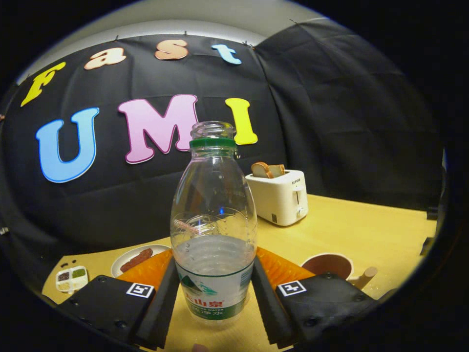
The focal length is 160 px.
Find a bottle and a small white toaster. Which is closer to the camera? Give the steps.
Bottle: pixel (214, 213), depth ~ 9.1 cm
Small white toaster: pixel (279, 192), depth ~ 39.8 cm
Comparison: 9.1 < 39.8
Closer to the camera: bottle
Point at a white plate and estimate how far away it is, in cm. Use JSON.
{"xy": [157, 248], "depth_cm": 41.3}
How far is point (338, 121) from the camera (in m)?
0.637
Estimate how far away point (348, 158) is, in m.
0.658
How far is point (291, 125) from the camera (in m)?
0.870
